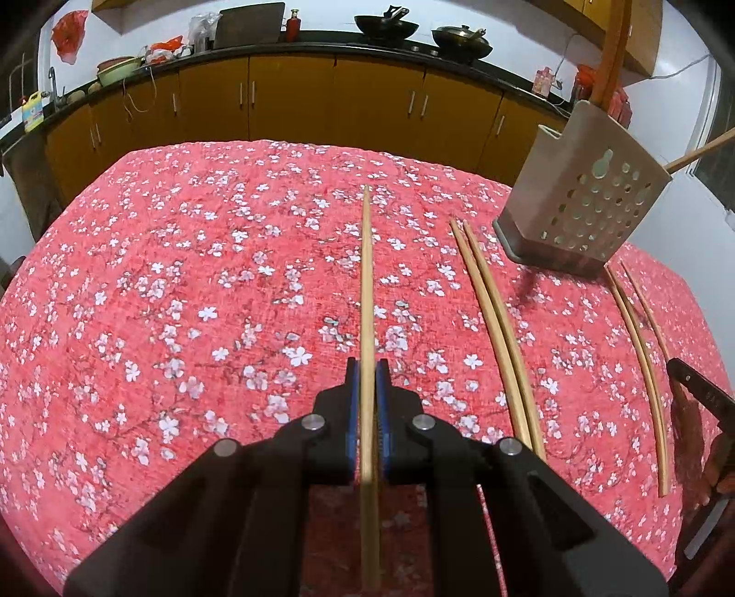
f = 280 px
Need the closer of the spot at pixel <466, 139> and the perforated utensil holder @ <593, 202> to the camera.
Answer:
the perforated utensil holder @ <593, 202>
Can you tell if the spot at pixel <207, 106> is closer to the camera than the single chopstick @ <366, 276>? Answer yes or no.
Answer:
no
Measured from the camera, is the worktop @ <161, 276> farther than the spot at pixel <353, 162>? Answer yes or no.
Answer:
no
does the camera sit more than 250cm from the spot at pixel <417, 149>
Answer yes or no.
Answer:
no
